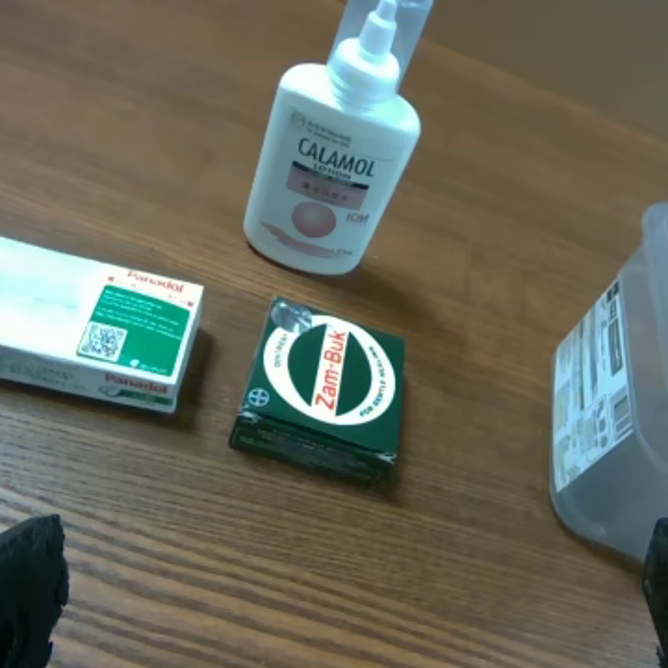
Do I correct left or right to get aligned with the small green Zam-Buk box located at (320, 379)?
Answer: Looks like left.
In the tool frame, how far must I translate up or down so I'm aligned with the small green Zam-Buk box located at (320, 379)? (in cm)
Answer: Go 4.8 centimeters down.
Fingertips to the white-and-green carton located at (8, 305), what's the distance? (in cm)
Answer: It's 17.6 centimeters.
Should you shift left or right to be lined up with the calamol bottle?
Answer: left
